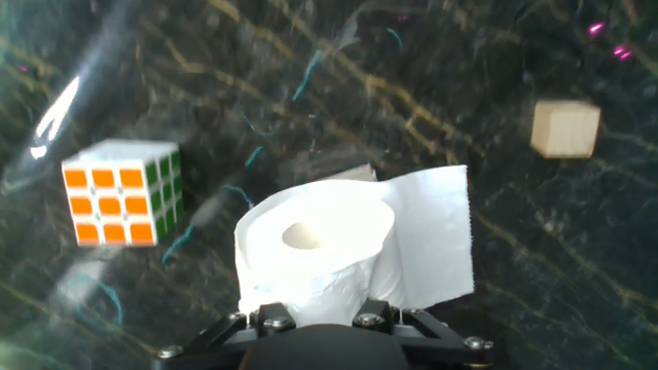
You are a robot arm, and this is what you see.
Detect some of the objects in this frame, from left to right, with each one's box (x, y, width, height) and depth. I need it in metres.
rubik's cube: [62, 140, 121, 106]; 0.293 m
wooden block: [531, 101, 69, 57]; 0.285 m

